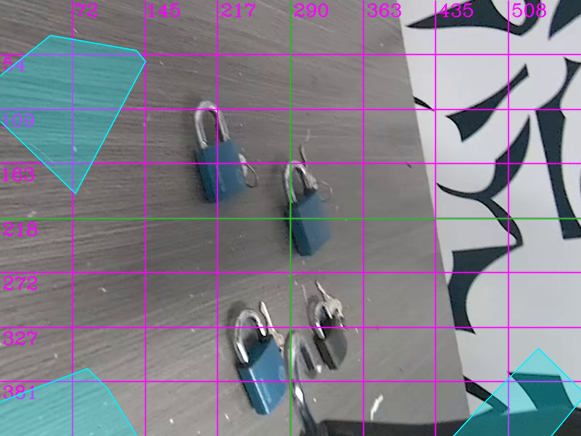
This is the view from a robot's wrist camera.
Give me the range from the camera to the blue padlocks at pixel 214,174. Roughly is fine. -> 318 millimetres
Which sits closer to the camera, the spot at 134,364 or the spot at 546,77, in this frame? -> the spot at 134,364
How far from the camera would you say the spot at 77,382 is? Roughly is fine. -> 221 millimetres
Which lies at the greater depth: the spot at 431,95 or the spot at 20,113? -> the spot at 431,95
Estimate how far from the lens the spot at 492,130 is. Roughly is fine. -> 776 millimetres
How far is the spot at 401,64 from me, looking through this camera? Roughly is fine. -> 733 millimetres
